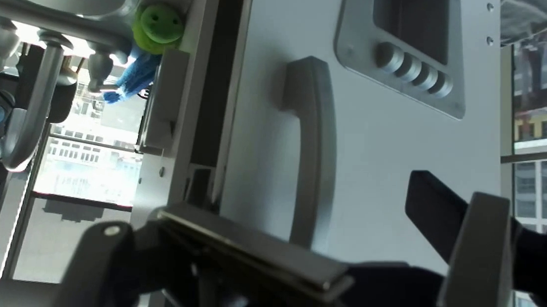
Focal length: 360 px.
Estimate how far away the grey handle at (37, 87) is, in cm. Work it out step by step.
True size: about 14.3 cm
Edge pixels: (10, 170), (53, 42)
Size in pixels = sqrt((53 - 10)^2 + (170 - 42)^2) = 135 px
Depth = focal length * true size / size in pixels = 360 * 14.3 / 135 = 38.1 cm
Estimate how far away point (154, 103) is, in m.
0.233
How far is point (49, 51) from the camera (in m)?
0.389
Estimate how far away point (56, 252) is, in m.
3.389
